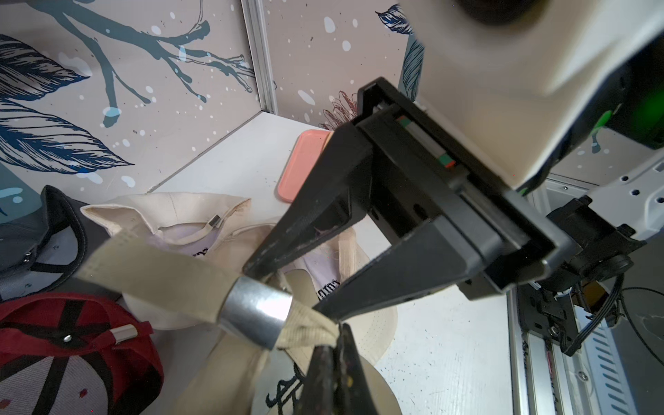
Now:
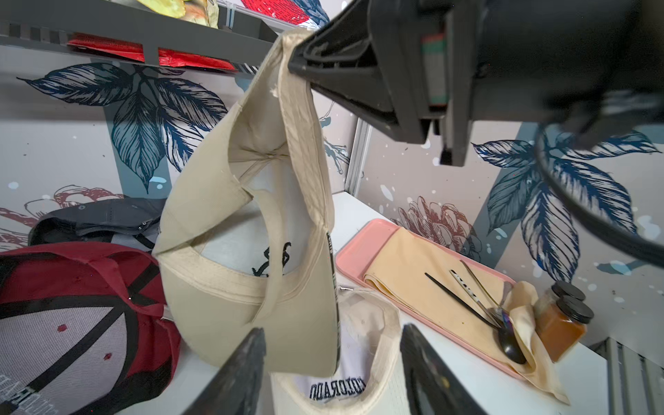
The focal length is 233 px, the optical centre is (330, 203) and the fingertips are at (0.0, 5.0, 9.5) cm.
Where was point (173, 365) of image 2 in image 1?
[158, 368]
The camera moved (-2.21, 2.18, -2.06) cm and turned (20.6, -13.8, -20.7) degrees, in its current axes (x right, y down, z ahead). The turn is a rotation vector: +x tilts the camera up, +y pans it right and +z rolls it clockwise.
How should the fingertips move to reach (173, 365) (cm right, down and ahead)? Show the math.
Same point in image 1: (158, 368)
Lens distortion: small, but non-square pixels can throw off triangulation
Estimated depth ≈ 26.0 cm
Right of the camera ≈ -17.5 cm
Down from the camera ≈ 17.0 cm
Offset = (right, down, depth) − fingertips = (-17.5, 17.0, 26.0) − (0.0, 5.0, 9.5) = (-17.5, 12.0, 16.5) cm
Is that point where the fingertips would close? no
